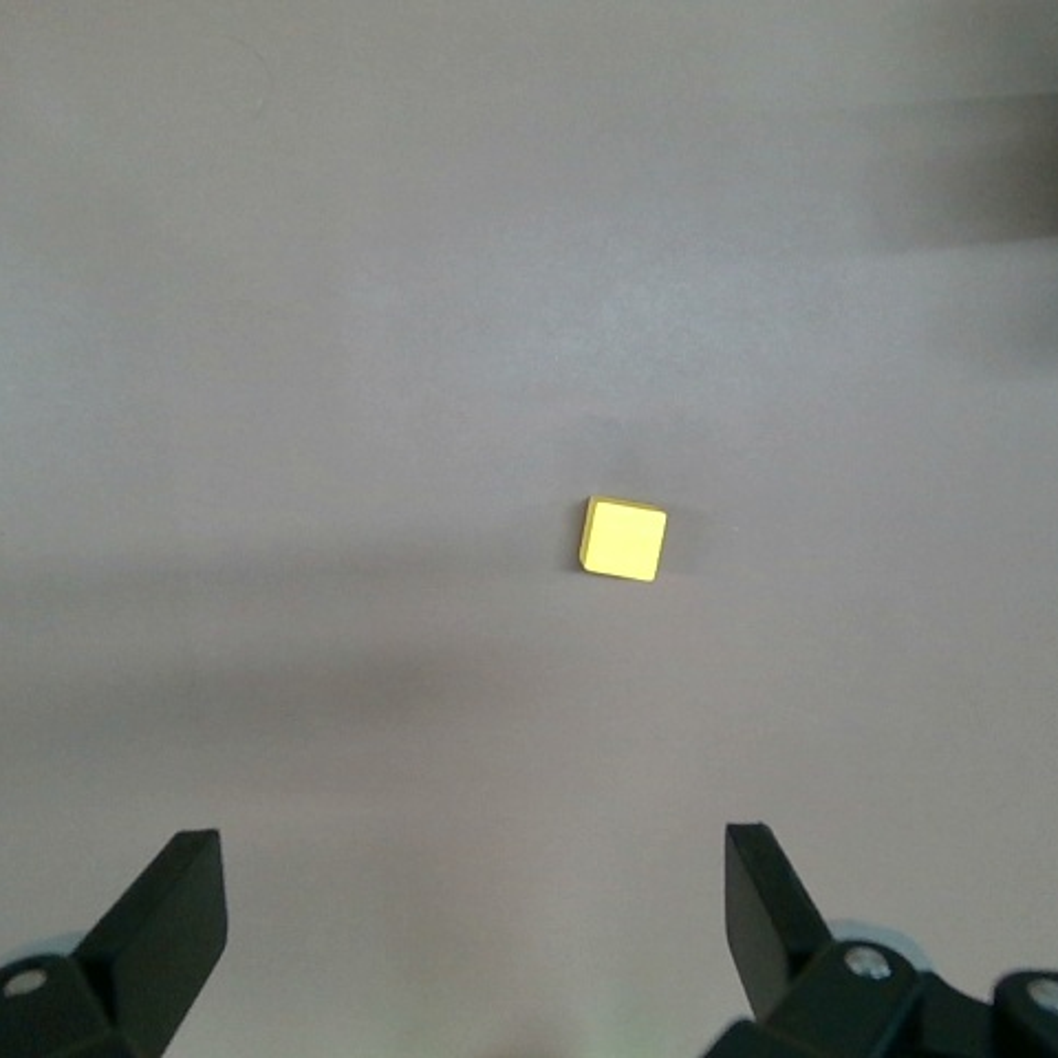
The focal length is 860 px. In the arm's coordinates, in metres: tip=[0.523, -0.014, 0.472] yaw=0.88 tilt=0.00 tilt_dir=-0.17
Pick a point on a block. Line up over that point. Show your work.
Block: at (624, 538)
Spot straight below the gripper: (511, 536)
Error right in the image: about 0.080 m
Error up in the image: about 0.002 m
Image right, in the arm's axes = (cos(yaw), sin(yaw)) = (cos(0.88), sin(0.88)) = (0.637, 0.771)
Image up, in the arm's axes = (-sin(yaw), cos(yaw)) = (-0.771, 0.637)
Move = error right * image right + error up * image up = 0.080 * (0.637, 0.771) + 0.002 * (-0.771, 0.637) = (0.049, 0.063) m
Goal = tip + move = (0.523, -0.014) + (0.049, 0.063) = (0.572, 0.049) m
Length of the move = sqrt(0.049^2 + 0.063^2) = 0.080 m
Lined up before the move (within 0.02 m)? 0.080 >= 0.02, so no
